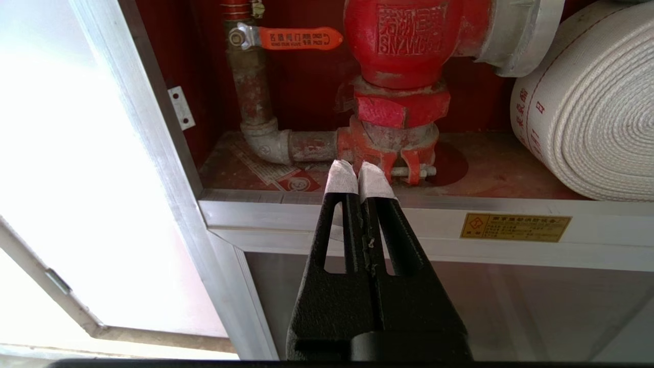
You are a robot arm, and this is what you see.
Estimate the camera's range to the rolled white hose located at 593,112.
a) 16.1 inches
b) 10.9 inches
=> b
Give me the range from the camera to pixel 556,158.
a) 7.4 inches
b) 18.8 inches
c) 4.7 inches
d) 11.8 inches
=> d
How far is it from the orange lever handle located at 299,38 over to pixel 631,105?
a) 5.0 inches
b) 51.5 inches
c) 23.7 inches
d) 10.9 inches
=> d
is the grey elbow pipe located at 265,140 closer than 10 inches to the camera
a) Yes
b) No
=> b
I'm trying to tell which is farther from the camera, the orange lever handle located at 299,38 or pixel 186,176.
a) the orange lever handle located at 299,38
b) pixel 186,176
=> b
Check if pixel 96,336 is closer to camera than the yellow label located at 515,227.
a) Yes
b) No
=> b
